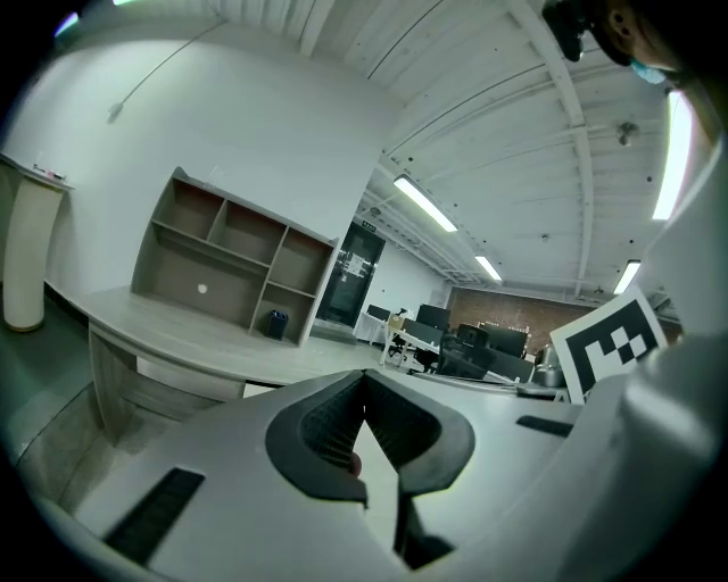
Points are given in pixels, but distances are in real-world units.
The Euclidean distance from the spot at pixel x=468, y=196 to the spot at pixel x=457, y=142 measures 0.90 meters.
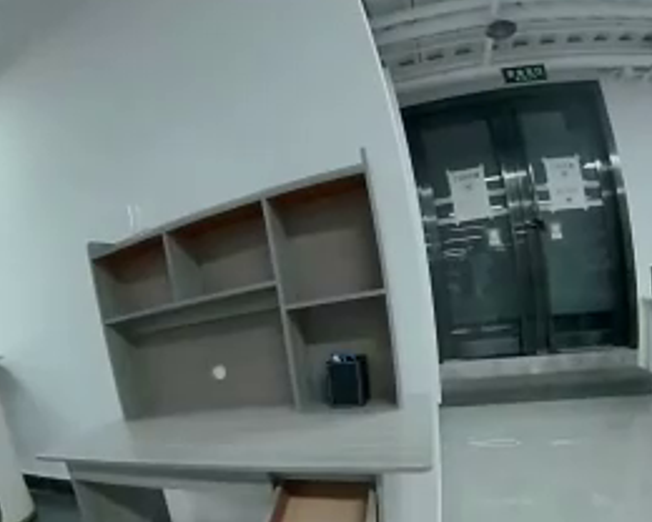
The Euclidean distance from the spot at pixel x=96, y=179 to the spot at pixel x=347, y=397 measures 1.16 meters.
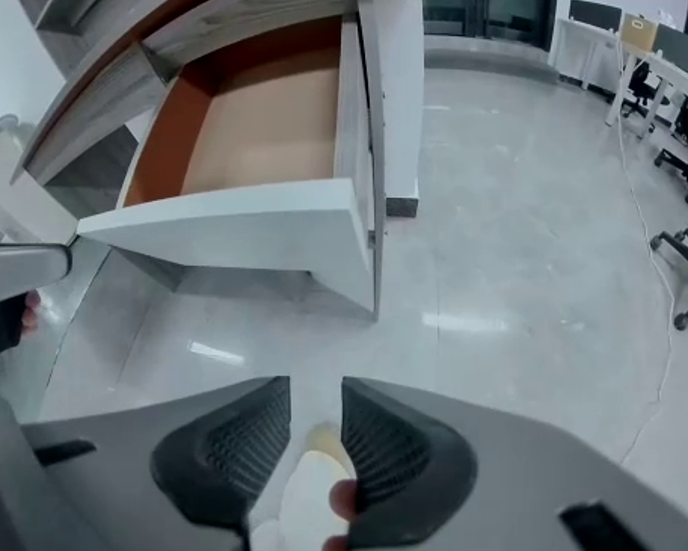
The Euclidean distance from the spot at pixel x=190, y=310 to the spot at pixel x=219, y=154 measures 0.79 meters.
